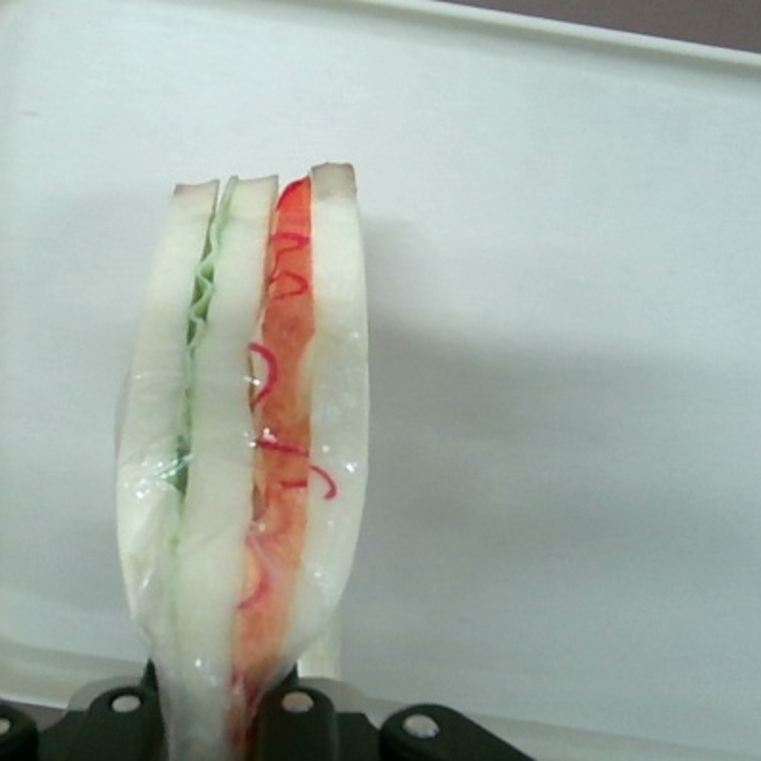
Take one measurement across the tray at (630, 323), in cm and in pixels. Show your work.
Actual size ~ 24.8 cm
Opposite edges: (372, 697), (474, 10)
Size in pixels = sqrt((474 - 372)**2 + (697 - 10)**2) = 695 px
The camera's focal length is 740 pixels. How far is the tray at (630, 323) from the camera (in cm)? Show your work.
Distance = focal length * actual size / size in pixels = 740 * 24.8 / 695 = 26.4 cm
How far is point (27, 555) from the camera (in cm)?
28.4
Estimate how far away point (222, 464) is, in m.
0.133
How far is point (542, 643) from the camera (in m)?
0.285
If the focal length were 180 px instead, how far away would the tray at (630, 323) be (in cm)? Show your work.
Distance = focal length * actual size / size in pixels = 180 * 24.8 / 695 = 6.4 cm
